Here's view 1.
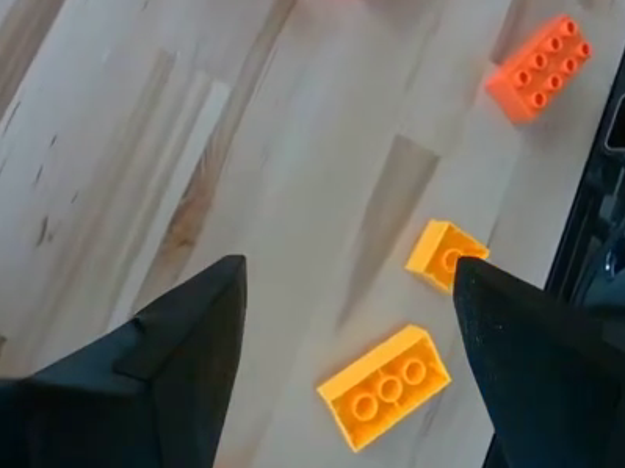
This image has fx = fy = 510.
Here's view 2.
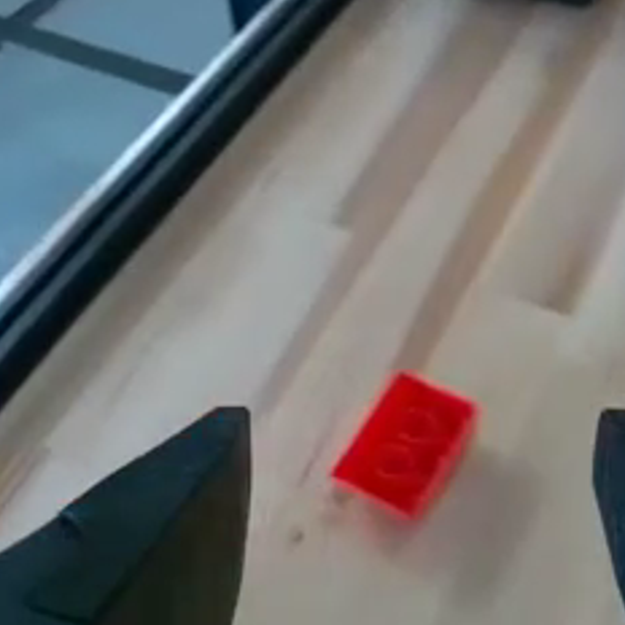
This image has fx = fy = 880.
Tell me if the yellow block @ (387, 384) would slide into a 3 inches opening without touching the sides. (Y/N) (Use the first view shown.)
Y
